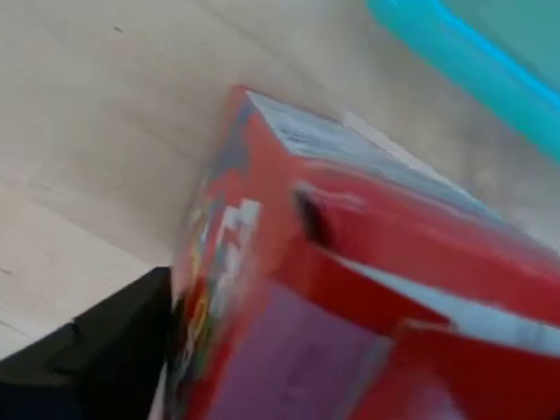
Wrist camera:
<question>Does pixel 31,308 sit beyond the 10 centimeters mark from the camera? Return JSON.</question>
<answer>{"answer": true}</answer>
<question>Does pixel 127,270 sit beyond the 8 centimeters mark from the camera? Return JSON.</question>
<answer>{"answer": true}</answer>
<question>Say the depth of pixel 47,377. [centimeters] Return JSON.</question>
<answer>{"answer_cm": 5.4}</answer>
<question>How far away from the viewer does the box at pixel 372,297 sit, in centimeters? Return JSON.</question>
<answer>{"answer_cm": 5.0}</answer>
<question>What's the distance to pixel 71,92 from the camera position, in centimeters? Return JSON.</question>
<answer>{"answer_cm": 14.6}</answer>
